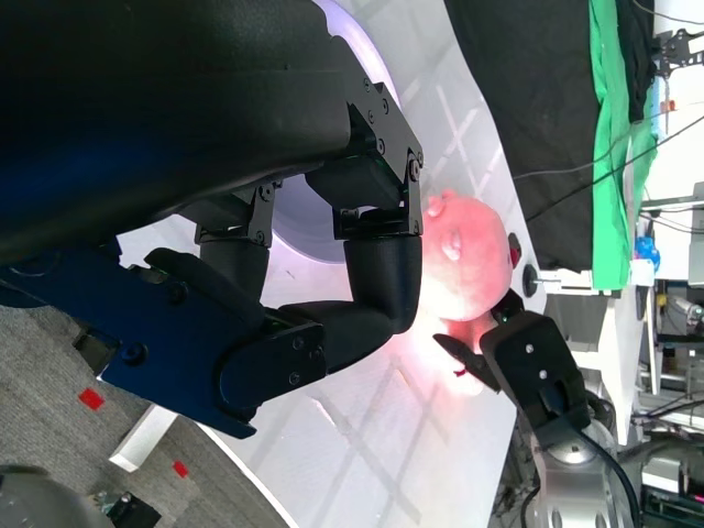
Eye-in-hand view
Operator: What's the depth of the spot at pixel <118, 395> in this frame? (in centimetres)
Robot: 86.1 cm, roughly.
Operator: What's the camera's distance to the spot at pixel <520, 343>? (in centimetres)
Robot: Looks like 31.4 cm.
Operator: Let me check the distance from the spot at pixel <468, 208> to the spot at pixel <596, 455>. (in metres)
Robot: About 0.226 m.
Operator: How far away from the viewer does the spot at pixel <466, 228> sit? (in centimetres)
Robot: About 39.9 cm.
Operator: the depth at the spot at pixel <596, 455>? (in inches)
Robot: It's about 12.5 in away.
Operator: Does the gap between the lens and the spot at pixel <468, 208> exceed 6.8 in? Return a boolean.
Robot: True
